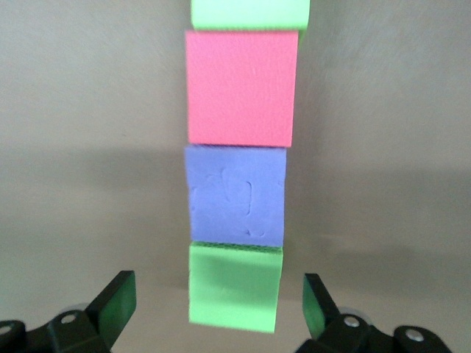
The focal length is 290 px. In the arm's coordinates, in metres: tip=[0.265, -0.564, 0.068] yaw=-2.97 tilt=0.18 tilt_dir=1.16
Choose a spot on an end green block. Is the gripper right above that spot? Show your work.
End green block: at (235, 287)
Going straight down, the gripper lands at: (223, 274)
Error right in the picture ≈ 0.007 m
Error up in the picture ≈ -0.010 m
Picture right, in the arm's axes = (cos(yaw), sin(yaw)) = (cos(-2.97), sin(-2.97)) = (-0.985, -0.171)
Picture up, in the arm's axes = (-sin(yaw), cos(yaw)) = (0.171, -0.985)
Move = error right × picture right + error up × picture up = 0.007 × (-0.985, -0.171) + (-0.010) × (0.171, -0.985) = (-0.009, 0.009) m
Target = tip + move = (0.265, -0.564) + (-0.009, 0.009) = (0.256, -0.555) m
Distance to move = √((-0.009)² + 0.009²) = 0.013 m
Lined up (within 0.02 m)? 0.013 < 0.02, so yes
